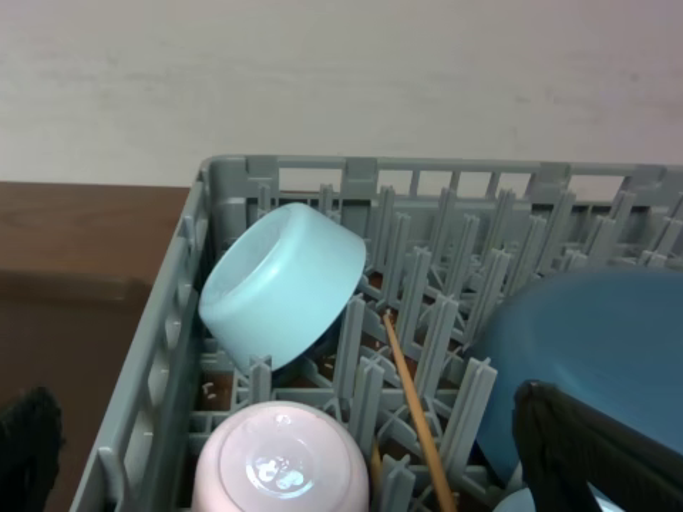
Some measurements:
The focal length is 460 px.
<question>Let's figure out how wide the light blue cup at (281, 286) is.</question>
<answer>10.1 cm</answer>
<question>What's farther from the viewpoint: the wooden chopstick or the blue plate?</question>
<answer>the wooden chopstick</answer>
<question>Calculate the distance from the light blue cup at (281, 286) to the blue plate at (622, 357).</question>
<answer>16.7 cm</answer>
<question>For this photo, is the rack or the white cup at (281, 462) closer to the camera?</question>
<answer>the white cup</answer>
